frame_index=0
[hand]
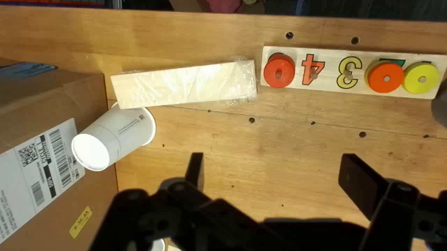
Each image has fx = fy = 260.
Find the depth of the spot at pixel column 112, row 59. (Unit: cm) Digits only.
41.1
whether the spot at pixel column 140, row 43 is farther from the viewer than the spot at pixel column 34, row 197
yep
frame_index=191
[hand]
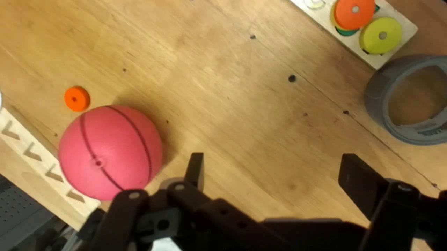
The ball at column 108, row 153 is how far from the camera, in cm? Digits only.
27.6
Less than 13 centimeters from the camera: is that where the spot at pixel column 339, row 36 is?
nope
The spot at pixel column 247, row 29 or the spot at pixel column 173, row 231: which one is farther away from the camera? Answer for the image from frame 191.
spot at pixel column 247, row 29
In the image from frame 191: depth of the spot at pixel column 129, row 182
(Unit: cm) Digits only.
29.3
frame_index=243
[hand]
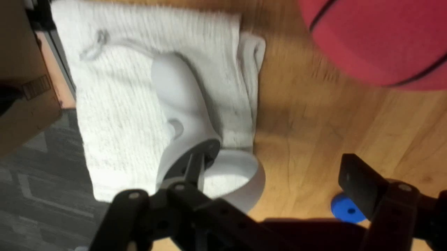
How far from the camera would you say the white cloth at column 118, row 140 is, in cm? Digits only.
27.0
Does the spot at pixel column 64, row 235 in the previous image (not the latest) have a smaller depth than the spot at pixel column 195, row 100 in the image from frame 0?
nope
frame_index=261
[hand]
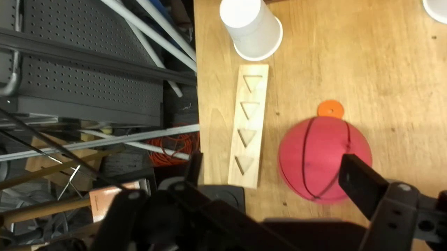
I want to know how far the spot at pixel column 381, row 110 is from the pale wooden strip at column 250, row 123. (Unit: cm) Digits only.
19.8
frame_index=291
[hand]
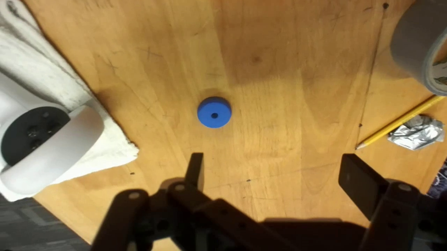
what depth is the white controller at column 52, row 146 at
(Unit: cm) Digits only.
19.3
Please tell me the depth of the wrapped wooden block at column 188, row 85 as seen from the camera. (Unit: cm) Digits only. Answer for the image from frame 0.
37.2
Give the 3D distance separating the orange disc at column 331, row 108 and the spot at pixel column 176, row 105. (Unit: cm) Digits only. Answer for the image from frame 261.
112.1
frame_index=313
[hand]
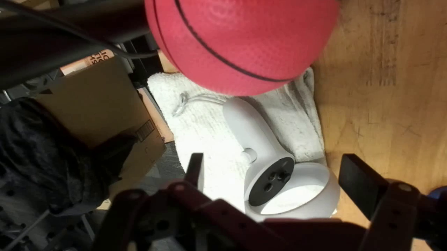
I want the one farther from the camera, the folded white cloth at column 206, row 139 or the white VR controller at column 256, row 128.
folded white cloth
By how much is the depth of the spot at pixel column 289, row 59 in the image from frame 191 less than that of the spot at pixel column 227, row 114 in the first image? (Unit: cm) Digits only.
9.6
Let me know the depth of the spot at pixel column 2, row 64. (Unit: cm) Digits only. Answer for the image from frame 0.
41.7
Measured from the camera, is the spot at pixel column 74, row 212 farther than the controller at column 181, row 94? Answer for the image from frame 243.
yep
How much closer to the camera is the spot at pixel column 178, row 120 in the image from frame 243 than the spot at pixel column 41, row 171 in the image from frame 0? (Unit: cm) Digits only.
11.7
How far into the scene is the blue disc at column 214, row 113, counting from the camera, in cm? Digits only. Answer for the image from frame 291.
28.3
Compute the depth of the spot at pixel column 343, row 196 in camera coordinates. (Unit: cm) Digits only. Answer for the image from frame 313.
29.3
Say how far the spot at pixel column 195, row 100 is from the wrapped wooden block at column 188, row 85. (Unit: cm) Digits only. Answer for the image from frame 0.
2.5
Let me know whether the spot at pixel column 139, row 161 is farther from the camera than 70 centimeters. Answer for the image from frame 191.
nope
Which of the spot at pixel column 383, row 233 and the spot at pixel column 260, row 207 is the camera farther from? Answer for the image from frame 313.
spot at pixel column 260, row 207
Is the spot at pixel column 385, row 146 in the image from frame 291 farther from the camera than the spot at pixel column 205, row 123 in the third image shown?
yep
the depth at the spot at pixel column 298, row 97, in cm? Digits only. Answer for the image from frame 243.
22.3
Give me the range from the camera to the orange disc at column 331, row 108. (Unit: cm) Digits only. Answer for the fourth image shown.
39.7
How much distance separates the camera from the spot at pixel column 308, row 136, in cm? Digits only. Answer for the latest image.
25.6
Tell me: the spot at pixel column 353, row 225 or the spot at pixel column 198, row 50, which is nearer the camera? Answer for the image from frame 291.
spot at pixel column 353, row 225
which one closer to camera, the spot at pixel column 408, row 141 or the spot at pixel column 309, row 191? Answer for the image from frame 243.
spot at pixel column 408, row 141
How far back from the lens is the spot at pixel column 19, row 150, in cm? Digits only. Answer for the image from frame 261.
167.4
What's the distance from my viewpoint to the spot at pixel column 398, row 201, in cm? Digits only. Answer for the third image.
10.0
